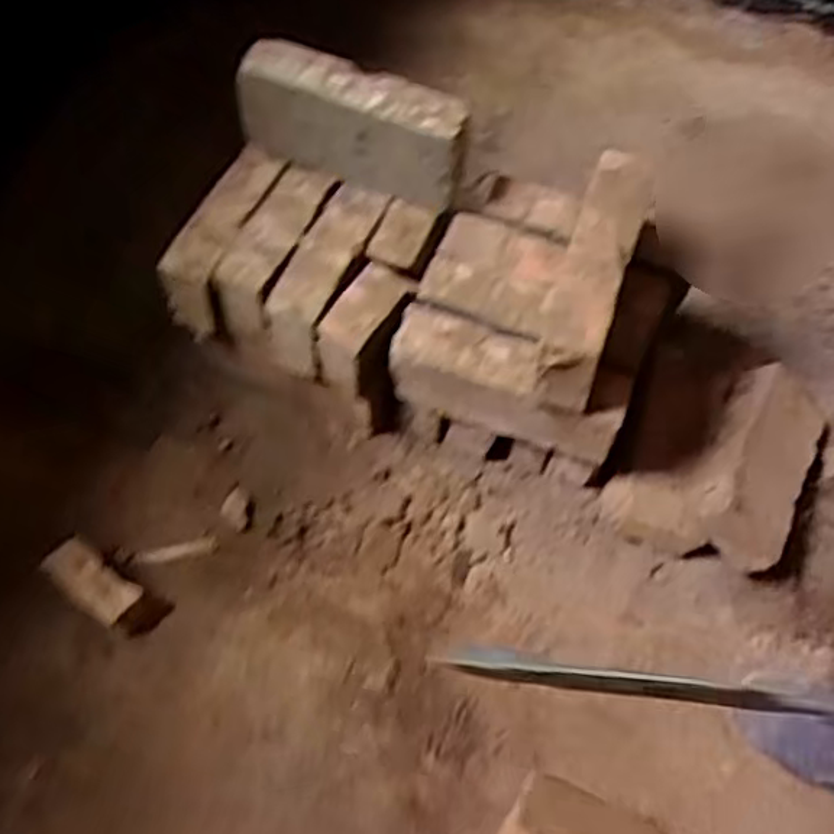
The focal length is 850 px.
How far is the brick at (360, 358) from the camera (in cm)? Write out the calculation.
Endpoints: (389, 268), (359, 426)
True size: about 17.8 cm
Apparent size = sqrt((389 - 359)^2 + (426 - 268)^2) = 161 px
Depth = focal length * true size / apparent size = 850 * 17.8 / 161 = 94.0 cm
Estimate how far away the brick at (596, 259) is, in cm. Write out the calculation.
Endpoints: (634, 155), (552, 405)
True size: about 25.3 cm
Apparent size = sqrt((634 - 552)^2 + (405 - 155)^2) = 263 px
Depth = focal length * true size / apparent size = 850 * 25.3 / 263 = 81.8 cm
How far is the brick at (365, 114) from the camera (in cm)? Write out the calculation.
Endpoints: (235, 85), (461, 159)
True size: about 24.6 cm
Apparent size = sqrt((461 - 235)^2 + (159 - 85)^2) = 238 px
Depth = focal length * true size / apparent size = 850 * 24.6 / 238 = 87.9 cm
